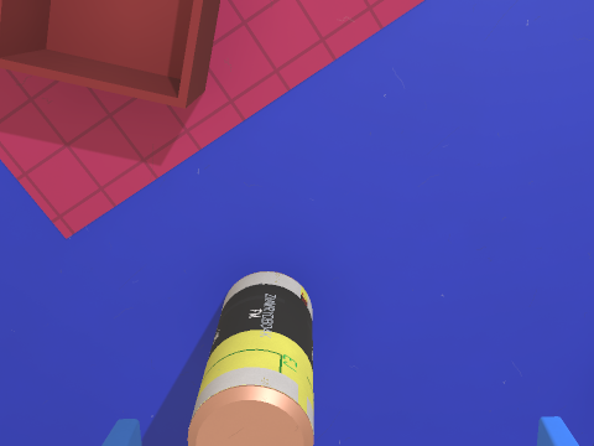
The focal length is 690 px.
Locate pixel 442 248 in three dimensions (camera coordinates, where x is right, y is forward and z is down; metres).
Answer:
(0.086, 0.402, 0.015)

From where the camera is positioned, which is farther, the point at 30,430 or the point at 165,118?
the point at 30,430

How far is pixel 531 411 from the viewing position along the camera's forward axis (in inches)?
17.14

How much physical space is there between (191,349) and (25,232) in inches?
4.64

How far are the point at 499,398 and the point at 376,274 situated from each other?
0.385ft

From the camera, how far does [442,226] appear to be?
1.305 ft

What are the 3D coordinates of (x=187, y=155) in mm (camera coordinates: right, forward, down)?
(-61, 386, -37)

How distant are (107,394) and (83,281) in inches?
2.99

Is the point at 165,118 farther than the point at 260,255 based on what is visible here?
No

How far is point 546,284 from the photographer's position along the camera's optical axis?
0.408 meters

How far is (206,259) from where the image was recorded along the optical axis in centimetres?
40.7

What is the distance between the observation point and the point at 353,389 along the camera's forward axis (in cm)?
43.2

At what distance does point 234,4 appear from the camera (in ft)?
1.184

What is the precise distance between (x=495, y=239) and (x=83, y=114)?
24.3 cm

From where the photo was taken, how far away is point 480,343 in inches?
16.57

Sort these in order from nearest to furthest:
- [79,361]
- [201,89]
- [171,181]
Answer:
1. [201,89]
2. [171,181]
3. [79,361]

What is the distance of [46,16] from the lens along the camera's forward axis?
0.358 meters
